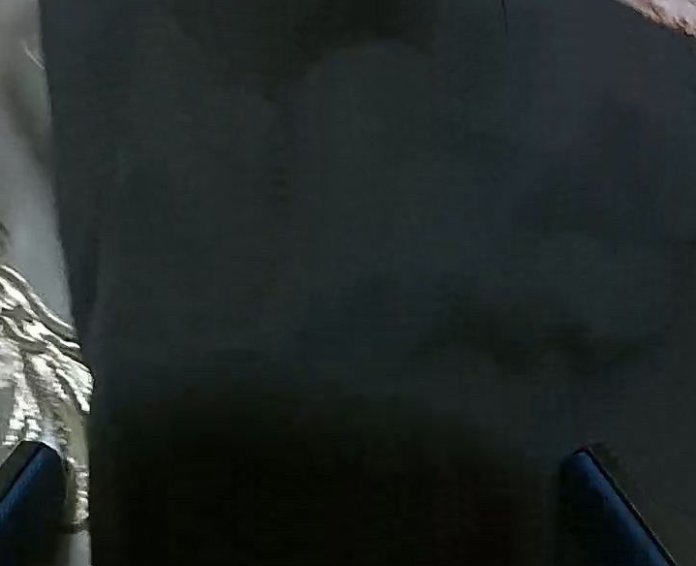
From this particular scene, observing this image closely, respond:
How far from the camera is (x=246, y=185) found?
4.94 inches

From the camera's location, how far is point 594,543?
0.10 m

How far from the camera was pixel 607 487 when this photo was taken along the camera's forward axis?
0.09 m

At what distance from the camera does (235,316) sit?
0.11 metres

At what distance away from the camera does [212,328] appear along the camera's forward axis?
0.11m

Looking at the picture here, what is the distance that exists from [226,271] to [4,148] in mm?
61

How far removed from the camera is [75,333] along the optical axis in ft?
0.37

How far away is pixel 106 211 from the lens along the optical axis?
11.8 centimetres

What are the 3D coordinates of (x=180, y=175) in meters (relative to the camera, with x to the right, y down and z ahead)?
(-0.036, -0.023, 0.123)

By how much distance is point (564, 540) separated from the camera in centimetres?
10.5

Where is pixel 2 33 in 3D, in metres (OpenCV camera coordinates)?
(-0.091, -0.067, 0.129)

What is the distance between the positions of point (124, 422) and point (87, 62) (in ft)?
0.30

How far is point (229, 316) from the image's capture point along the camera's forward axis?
0.11 m

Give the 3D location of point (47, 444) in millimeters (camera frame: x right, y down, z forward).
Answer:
(-56, 30, 98)
